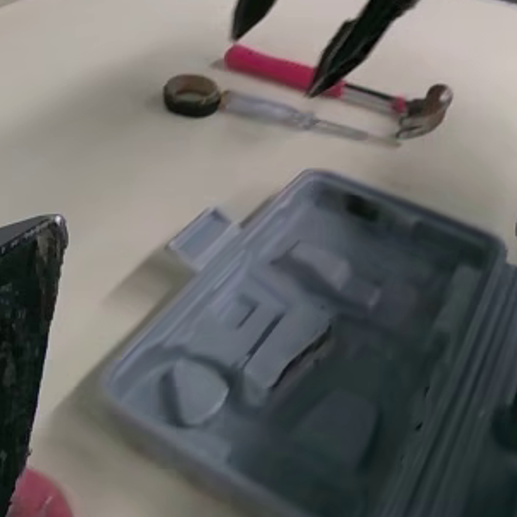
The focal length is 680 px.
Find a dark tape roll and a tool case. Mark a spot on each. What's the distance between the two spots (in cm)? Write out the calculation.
Dark tape roll: at (190, 95), depth ≈ 46.4 cm
Tool case: at (355, 368), depth ≈ 27.4 cm
Gap in the image plane ≈ 15.5 cm
Depth gap = 46.4 − 27.4 = 19.0 cm
Straight-line distance = √(gap in the image plane² + depth gap²) = √(15.5² + 19.0²) = 24.5 cm
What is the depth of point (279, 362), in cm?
27.3
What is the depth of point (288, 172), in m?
0.408
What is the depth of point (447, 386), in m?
0.267
